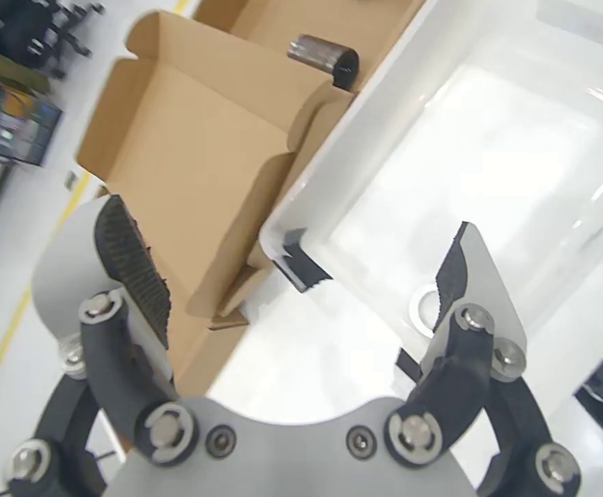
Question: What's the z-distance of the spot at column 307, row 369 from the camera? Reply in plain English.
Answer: From the lens, the spot at column 307, row 369 is about 370mm away.

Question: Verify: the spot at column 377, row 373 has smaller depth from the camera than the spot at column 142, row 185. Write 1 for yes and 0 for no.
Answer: 1

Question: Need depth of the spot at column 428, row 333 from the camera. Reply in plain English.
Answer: The spot at column 428, row 333 lies at roughly 316mm from the camera.

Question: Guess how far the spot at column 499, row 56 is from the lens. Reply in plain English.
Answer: The estimated depth of the spot at column 499, row 56 from the camera is 296mm.

